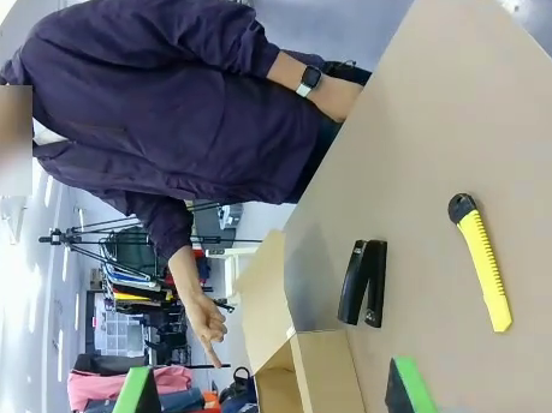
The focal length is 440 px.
The point at (165, 35) is how far from the camera?
Somewhere near 65.9 centimetres.
Is the point at (61, 383) at less than 800 centimetres from the camera?
Yes.
how far away is the point at (532, 407) from the camera in this shot
Roughly 31.8 centimetres from the viewpoint.
distance camera the point at (333, 402)
That's 57.3 centimetres.
Of the point at (546, 337) and the point at (330, 105), which has the smaller depth?
The point at (546, 337), I think.
How far is the point at (381, 400) from where the picture was taken?
Estimated at 54.6 centimetres.
I need the actual distance from the point at (330, 105) to the point at (165, 35), not the on-screen one.
Somewhere around 32.3 centimetres.
